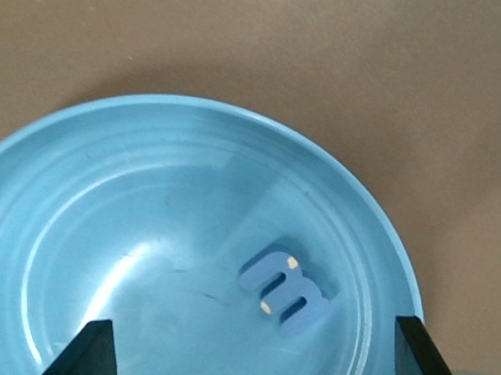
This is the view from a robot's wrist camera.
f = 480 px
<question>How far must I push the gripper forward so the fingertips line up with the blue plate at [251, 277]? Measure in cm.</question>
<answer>About 3.1 centimeters.</answer>
